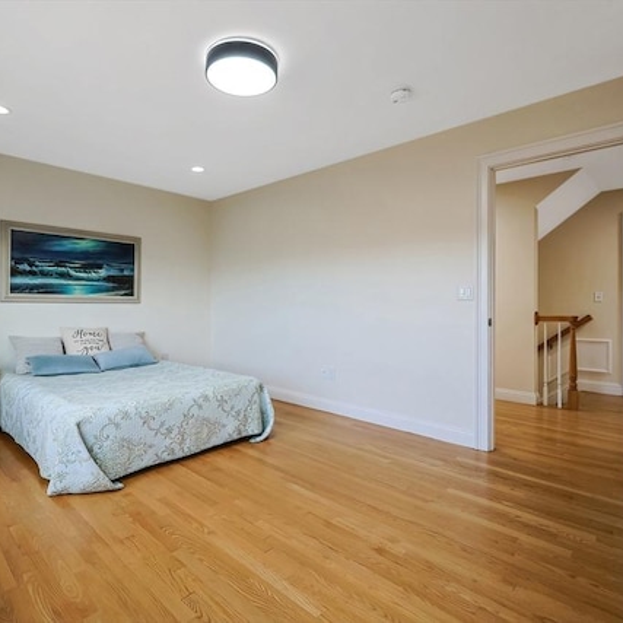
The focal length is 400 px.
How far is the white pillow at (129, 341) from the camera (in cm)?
426.2
